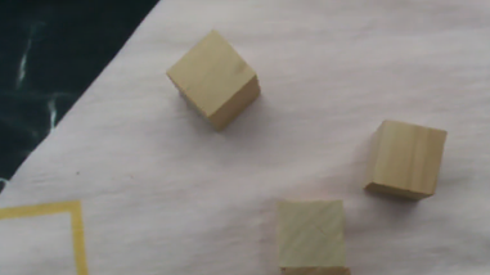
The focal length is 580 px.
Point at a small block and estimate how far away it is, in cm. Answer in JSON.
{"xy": [311, 220], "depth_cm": 25.8}
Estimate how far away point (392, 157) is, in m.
0.261
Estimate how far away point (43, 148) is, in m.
0.288
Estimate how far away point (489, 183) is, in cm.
28.9
